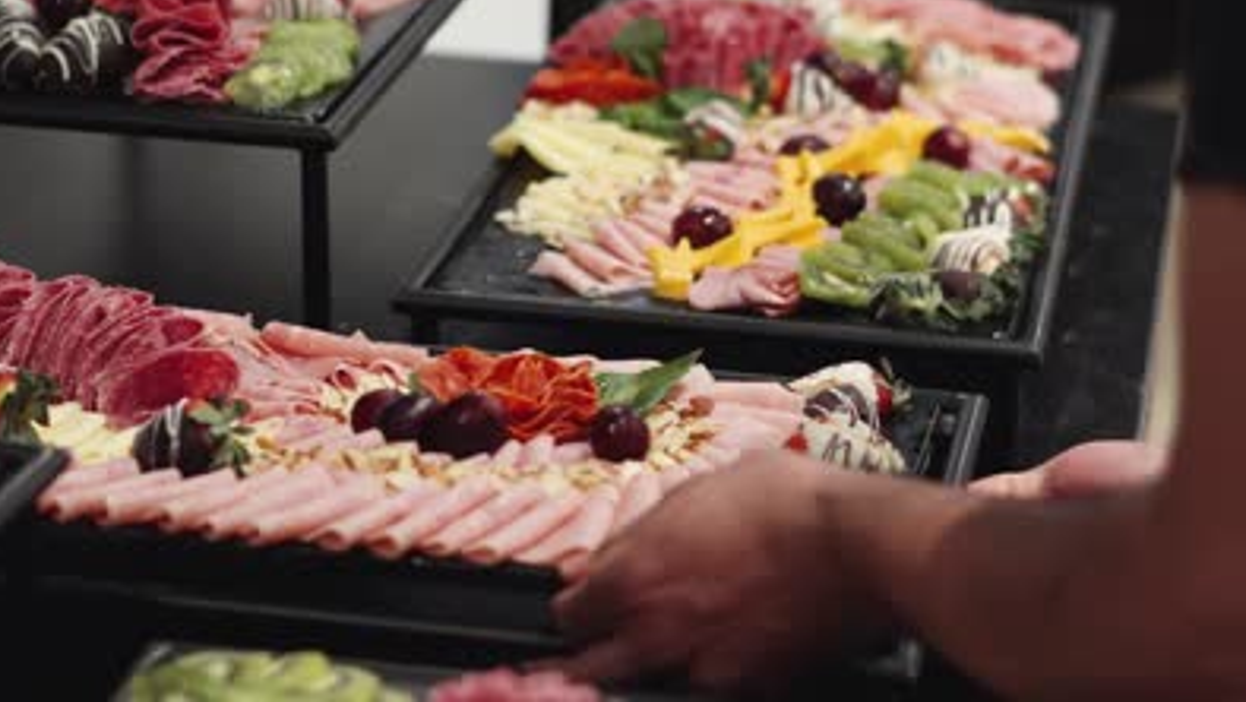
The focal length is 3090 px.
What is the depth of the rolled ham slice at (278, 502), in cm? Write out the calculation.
Edge pixels: (206, 530), (334, 474)
Actual size ≈ 9.4 cm
Size in the image = sqrt((334 - 206)^2 + (530 - 474)^2) = 140 px
Depth = focal length * actual size / size in the image = 3090 * 9.4 / 140 = 207.5 cm
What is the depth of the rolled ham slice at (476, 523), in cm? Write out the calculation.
Edge pixels: (430, 553), (539, 486)
Actual size ≈ 8.6 cm
Size in the image = sqrt((539 - 430)^2 + (553 - 486)^2) = 128 px
Depth = focal length * actual size / size in the image = 3090 * 8.6 / 128 = 207.6 cm
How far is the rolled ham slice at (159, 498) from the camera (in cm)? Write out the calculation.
Edge pixels: (105, 513), (238, 479)
Actual size ≈ 9.3 cm
Size in the image = sqrt((238 - 105)^2 + (513 - 479)^2) = 137 px
Depth = focal length * actual size / size in the image = 3090 * 9.3 / 137 = 209.8 cm
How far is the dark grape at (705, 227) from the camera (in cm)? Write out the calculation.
Edge pixels: (671, 227), (733, 227)
Actual size ≈ 5.8 cm
Size in the image = 733 - 671 = 62 px
Depth = focal length * actual size / size in the image = 3090 * 5.8 / 62 = 289.1 cm
